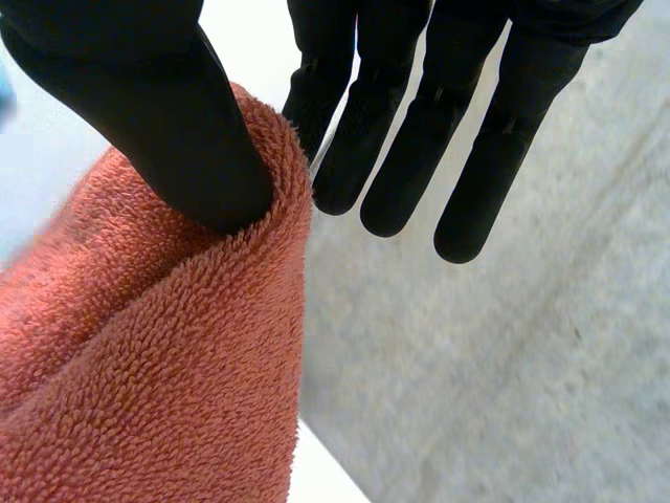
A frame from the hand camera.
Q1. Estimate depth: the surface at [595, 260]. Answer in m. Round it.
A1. 0.62 meters

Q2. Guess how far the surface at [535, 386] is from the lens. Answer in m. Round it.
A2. 0.62 meters

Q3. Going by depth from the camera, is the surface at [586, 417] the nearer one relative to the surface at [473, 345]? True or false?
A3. True

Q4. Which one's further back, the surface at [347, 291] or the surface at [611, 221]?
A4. The surface at [347, 291]

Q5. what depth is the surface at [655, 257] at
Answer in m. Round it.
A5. 0.58 meters

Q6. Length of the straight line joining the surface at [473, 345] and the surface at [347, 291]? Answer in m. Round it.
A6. 0.27 meters

